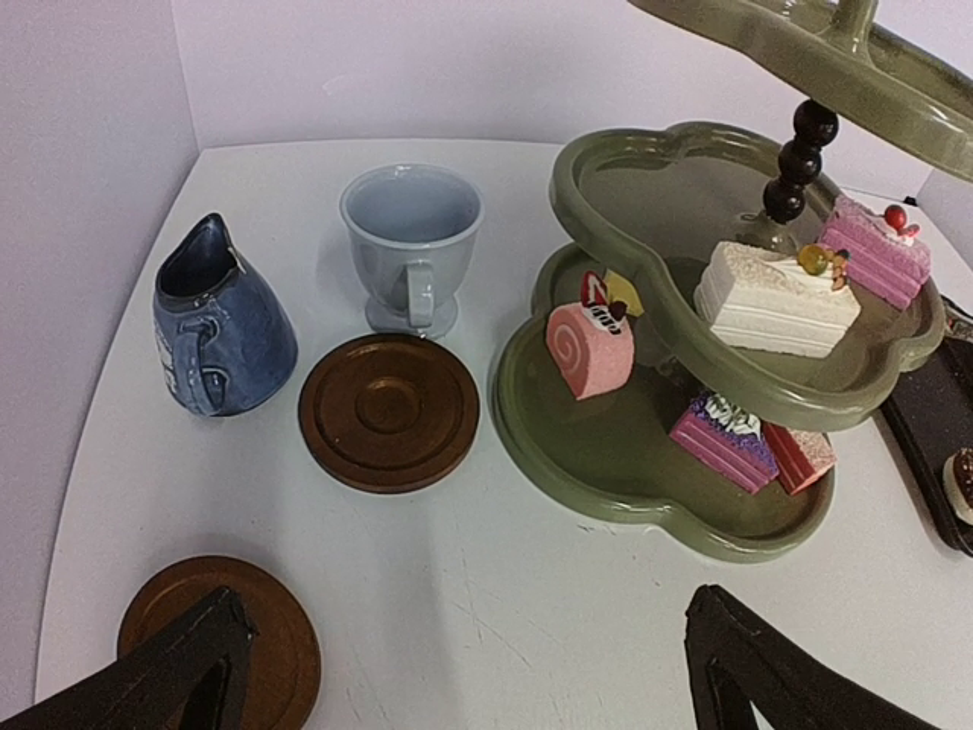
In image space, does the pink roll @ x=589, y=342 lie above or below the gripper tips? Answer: above
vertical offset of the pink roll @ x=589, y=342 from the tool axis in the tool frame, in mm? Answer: down 37
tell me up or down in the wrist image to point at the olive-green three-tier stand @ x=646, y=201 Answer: up
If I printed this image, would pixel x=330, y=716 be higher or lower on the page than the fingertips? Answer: lower
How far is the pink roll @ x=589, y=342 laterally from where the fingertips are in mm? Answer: right 70
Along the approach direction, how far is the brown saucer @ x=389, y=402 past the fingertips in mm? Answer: 208
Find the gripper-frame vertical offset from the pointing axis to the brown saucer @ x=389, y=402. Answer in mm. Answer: down 71
